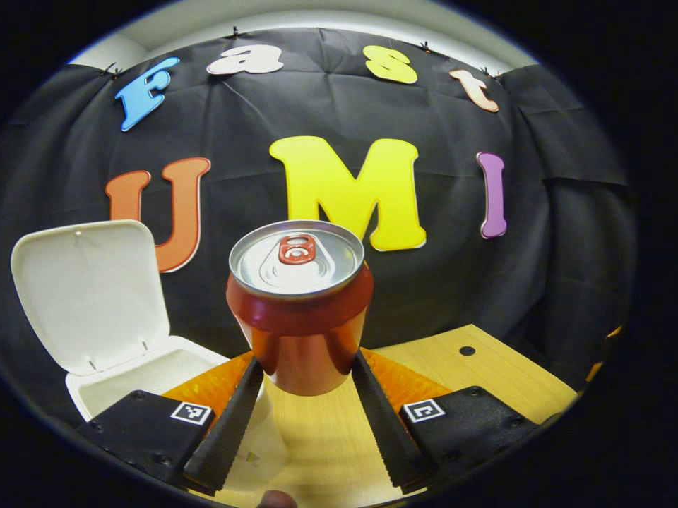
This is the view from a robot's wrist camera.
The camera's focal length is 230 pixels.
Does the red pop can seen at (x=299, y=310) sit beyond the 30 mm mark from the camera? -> Yes.
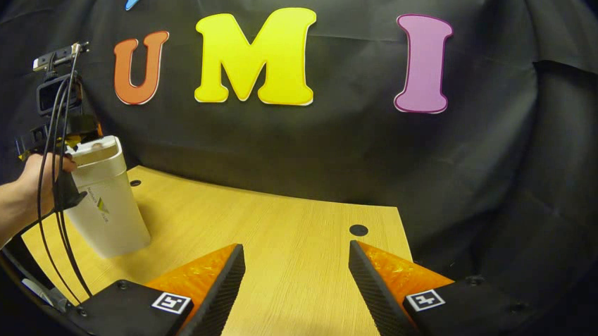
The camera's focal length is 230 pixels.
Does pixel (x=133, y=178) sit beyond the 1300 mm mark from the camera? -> No.
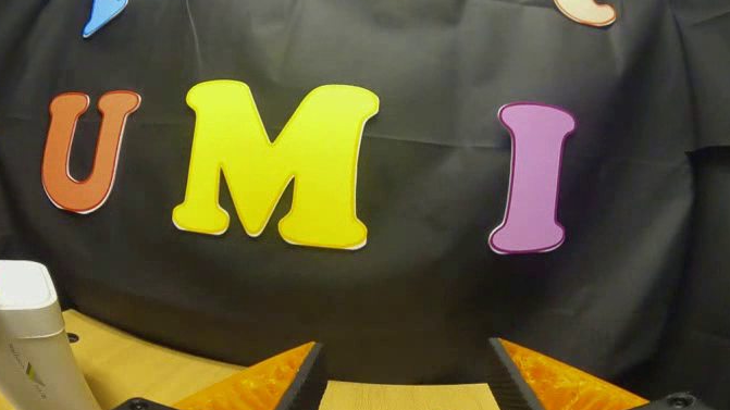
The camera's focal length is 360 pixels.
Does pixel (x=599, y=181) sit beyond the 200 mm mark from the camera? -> Yes.
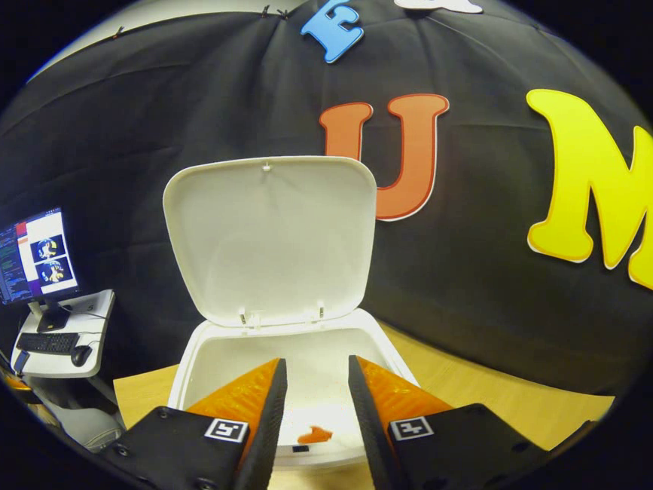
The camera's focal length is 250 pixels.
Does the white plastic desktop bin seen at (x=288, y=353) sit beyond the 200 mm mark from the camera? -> Yes.
